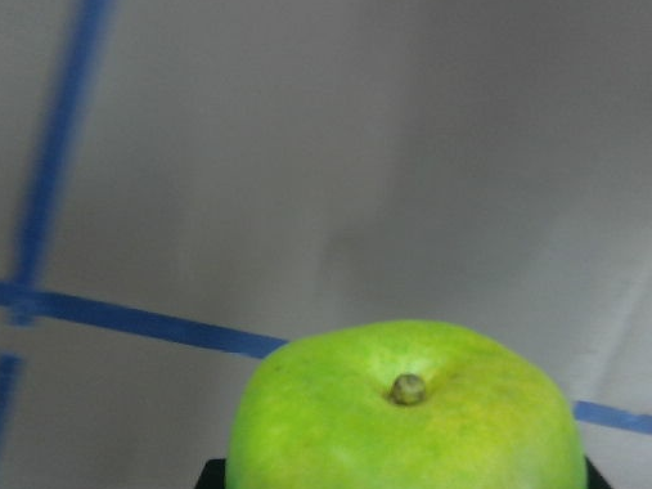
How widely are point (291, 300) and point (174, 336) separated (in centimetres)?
4.6

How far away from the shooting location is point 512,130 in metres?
0.23

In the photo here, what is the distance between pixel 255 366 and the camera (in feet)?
0.78

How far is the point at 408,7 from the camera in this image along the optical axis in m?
0.21

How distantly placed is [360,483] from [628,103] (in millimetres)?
196

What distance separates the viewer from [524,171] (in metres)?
0.23

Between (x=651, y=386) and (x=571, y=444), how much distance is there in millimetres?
150

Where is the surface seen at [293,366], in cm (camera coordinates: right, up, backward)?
(-0.7, -2.8, -13.8)

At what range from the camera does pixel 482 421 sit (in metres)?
0.12

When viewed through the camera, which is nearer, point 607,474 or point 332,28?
point 332,28

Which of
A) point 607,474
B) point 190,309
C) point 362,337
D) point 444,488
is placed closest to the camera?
point 444,488

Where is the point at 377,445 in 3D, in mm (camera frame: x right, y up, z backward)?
(10, -40, -116)

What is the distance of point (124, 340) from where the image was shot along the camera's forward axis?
0.740 feet

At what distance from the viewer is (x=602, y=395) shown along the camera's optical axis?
0.888 ft

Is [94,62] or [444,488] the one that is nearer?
[444,488]

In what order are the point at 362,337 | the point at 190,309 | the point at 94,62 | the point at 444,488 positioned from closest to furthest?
the point at 444,488 → the point at 362,337 → the point at 94,62 → the point at 190,309

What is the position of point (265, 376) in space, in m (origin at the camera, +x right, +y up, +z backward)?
(-0.014, -0.031, -0.140)

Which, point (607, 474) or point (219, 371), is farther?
point (607, 474)

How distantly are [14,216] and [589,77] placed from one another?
216 mm

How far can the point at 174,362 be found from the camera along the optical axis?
231mm

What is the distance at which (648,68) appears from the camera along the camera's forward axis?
9.16 inches

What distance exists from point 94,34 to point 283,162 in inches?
2.90
